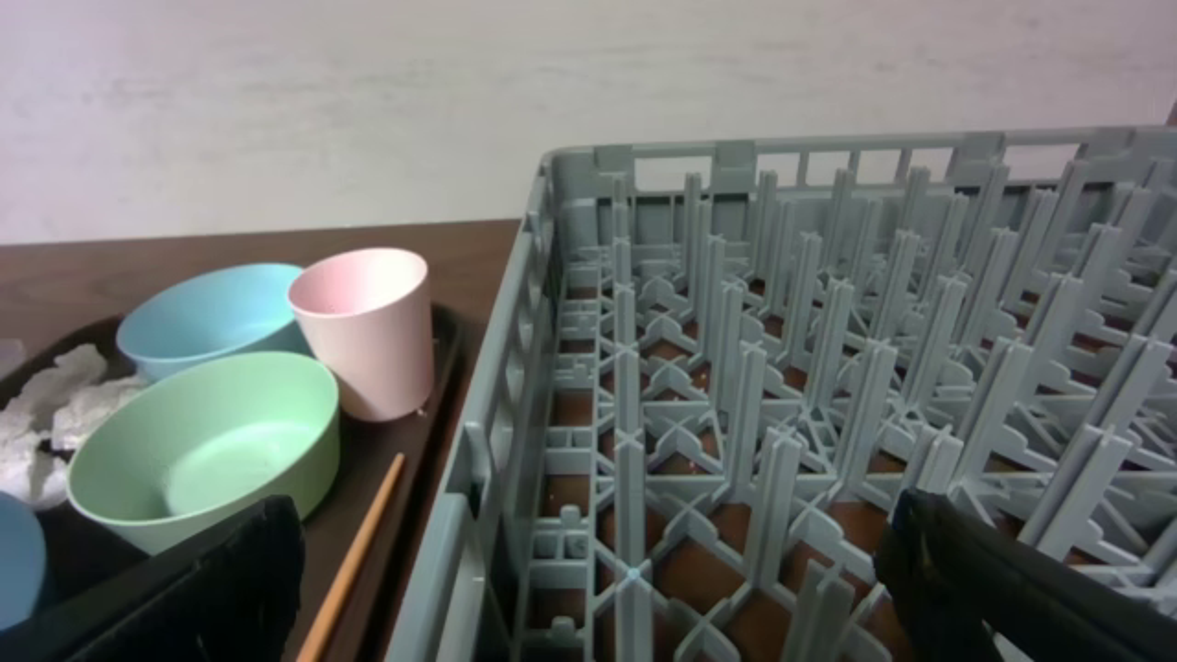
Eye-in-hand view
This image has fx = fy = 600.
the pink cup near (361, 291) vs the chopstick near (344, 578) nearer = the chopstick
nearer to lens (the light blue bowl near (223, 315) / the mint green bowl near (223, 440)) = the mint green bowl
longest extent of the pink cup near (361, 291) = 0.100 meters
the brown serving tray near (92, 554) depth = 0.286 meters
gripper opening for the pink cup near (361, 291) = 0.065 meters
